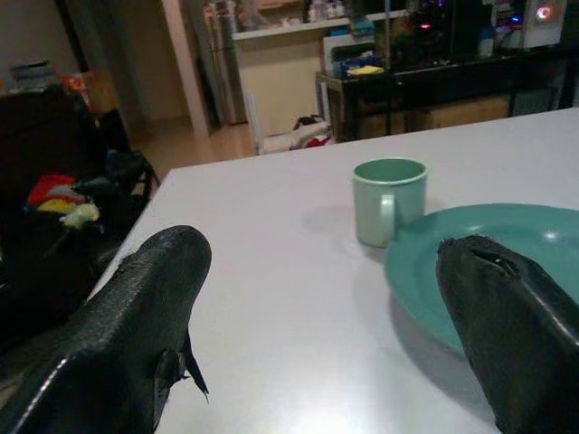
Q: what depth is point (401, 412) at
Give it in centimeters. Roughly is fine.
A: 23 centimeters
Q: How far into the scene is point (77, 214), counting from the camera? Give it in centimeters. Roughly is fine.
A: 118 centimeters
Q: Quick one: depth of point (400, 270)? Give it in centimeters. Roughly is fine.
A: 31 centimeters
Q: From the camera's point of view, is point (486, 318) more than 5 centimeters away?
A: yes
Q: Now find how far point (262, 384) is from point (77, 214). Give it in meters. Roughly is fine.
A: 1.14 meters
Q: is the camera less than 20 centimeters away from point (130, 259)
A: yes
